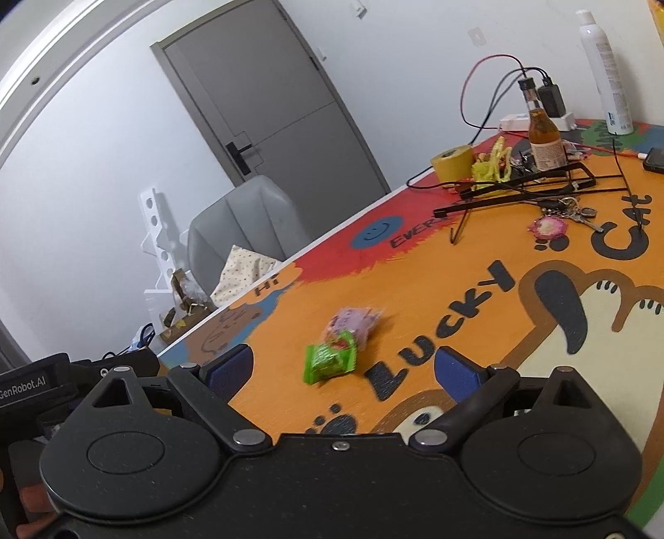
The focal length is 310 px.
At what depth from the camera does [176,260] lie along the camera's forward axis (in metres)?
1.789

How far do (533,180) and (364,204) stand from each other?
175.7 centimetres

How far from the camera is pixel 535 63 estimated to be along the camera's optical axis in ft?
1.659

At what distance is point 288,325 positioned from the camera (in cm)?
40.2

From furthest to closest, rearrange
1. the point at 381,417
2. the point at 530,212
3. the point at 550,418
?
the point at 530,212
the point at 381,417
the point at 550,418

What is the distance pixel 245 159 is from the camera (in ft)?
5.838

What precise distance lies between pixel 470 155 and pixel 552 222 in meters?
0.227

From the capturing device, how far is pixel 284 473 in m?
0.047

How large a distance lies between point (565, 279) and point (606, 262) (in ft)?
0.154

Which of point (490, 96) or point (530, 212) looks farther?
point (490, 96)

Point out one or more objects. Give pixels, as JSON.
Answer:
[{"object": "brown glass bottle", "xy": [545, 137]}]

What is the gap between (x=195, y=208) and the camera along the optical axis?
1796 mm

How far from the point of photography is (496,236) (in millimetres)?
321

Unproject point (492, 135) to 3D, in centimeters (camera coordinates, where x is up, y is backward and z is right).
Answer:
(34.7, -65.8, 38.0)

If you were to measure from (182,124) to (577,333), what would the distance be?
6.813ft

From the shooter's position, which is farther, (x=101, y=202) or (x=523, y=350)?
(x=101, y=202)

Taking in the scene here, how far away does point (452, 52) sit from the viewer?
732mm

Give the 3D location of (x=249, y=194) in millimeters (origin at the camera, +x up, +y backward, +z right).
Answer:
(291, -1088, -337)
